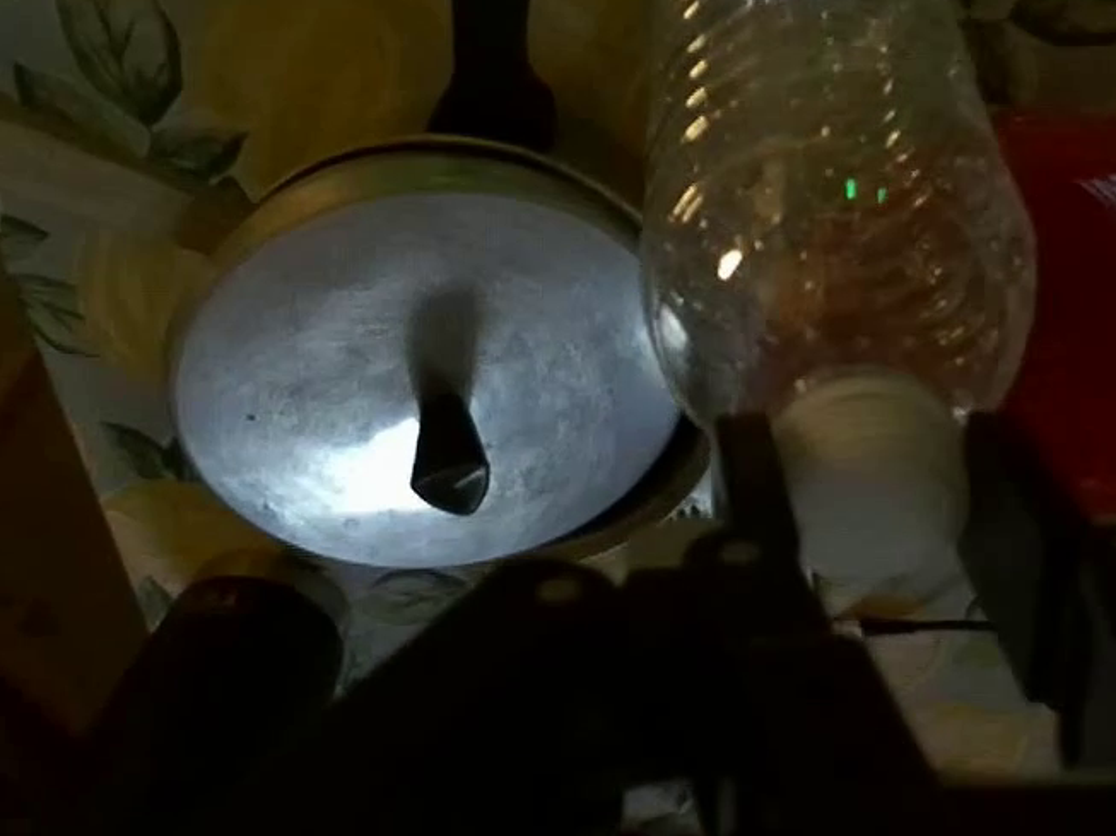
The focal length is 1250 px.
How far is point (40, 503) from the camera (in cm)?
128.0
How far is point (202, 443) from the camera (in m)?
0.359
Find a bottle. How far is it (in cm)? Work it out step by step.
Pixel: (836, 228)
Endpoints: (644, 265), (994, 143)
Size in the image = √((994 - 644)² + (265 - 143)²) = 371 px
True size ≈ 5.8 cm
Distance = focal length · true size / size in the image = 1250 · 5.8 / 371 = 19.5 cm
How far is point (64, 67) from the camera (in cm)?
39.6
